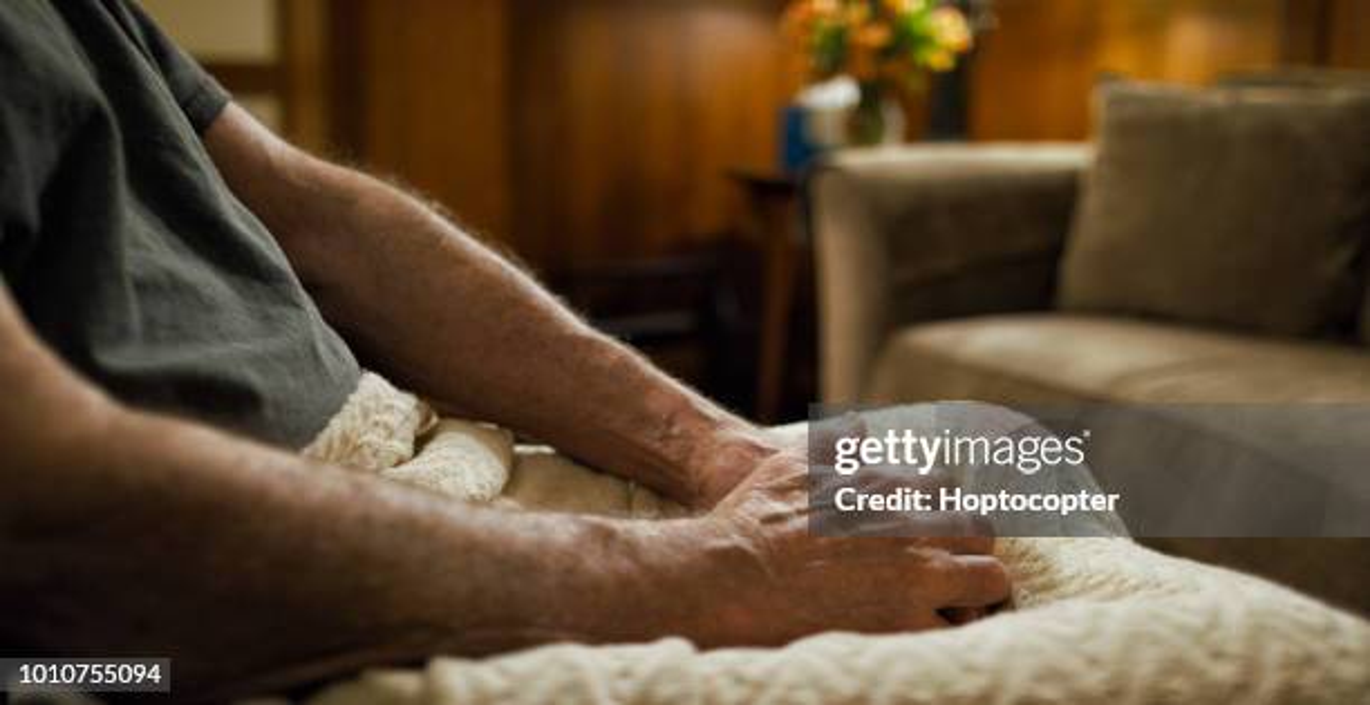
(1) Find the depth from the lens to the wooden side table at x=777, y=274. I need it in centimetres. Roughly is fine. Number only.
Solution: 341
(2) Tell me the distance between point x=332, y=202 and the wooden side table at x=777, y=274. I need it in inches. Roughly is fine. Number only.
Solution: 74
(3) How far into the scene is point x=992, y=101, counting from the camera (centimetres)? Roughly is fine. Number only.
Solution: 400
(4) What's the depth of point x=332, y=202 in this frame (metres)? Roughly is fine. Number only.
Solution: 1.58
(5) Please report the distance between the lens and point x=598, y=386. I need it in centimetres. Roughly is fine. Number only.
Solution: 155
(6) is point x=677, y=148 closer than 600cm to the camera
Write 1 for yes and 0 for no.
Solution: 1
